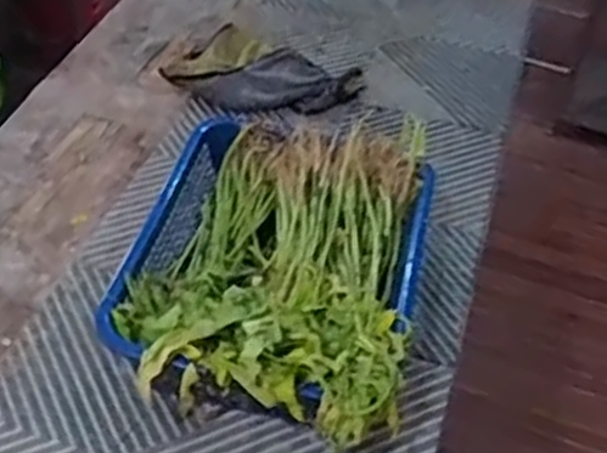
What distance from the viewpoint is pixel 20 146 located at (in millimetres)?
1001

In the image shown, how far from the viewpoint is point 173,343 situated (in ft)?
2.22

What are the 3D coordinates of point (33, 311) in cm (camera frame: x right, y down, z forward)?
(-26.1, 8.2, 82.1)

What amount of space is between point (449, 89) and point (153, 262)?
53.3 centimetres

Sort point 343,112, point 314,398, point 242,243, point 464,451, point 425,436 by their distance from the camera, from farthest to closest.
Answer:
point 464,451 → point 343,112 → point 242,243 → point 425,436 → point 314,398

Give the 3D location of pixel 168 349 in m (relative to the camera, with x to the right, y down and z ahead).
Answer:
(-0.107, 0.097, 0.675)

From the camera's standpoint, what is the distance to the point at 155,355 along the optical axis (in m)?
0.68

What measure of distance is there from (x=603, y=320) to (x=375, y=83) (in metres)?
1.44

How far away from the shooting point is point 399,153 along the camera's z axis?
87.7 cm

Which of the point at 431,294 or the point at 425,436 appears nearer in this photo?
the point at 425,436

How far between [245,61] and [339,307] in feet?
1.65

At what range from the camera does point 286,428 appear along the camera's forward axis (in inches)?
29.50

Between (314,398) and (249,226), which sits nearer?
(314,398)

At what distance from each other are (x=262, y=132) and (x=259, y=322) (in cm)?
29.4

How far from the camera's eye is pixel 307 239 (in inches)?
32.14

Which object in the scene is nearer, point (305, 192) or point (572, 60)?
point (305, 192)

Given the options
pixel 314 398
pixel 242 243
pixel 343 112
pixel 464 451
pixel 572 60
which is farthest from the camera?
pixel 572 60

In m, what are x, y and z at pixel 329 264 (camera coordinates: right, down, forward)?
(0.024, 0.035, 0.805)

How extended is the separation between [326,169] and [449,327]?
0.20 meters

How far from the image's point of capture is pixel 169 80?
110.0cm

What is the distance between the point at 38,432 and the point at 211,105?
0.49 meters

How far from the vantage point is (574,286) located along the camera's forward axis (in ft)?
7.61

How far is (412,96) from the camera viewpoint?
1134 millimetres
